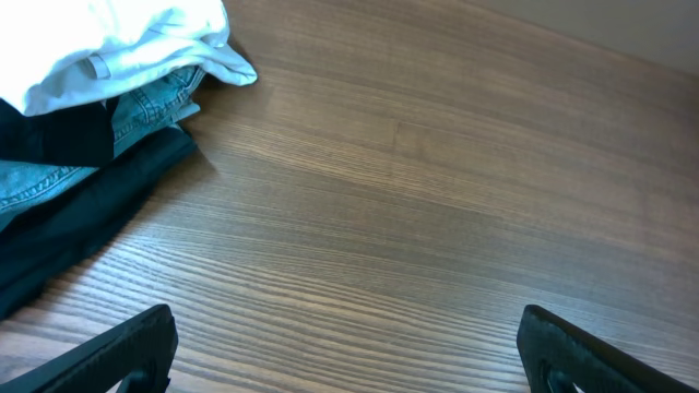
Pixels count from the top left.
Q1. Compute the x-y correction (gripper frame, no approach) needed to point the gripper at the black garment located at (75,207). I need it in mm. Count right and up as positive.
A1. [-237, -69]

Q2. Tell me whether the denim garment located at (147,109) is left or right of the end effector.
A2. left

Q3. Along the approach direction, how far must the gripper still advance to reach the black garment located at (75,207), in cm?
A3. 19.6

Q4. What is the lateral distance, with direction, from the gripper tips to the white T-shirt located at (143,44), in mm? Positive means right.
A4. -177

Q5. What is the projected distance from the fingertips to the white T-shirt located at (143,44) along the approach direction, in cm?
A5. 25.7

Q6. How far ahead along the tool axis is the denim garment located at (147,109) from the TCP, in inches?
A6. 10.2

